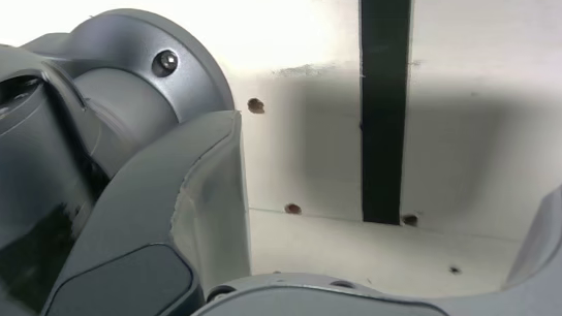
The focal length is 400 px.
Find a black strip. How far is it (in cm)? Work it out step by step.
Position in the image: (385, 68)
Edges: (361, 69), (408, 71)
Apparent size = sqrt((408 - 361)^2 + (71 - 69)^2) = 47 px
True size: about 2.0 cm
Distance = focal length * true size / apparent size = 400 * 2.0 / 47 = 17.0 cm
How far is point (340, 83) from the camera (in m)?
0.186
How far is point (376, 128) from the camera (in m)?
0.193
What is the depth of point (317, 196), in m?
0.229
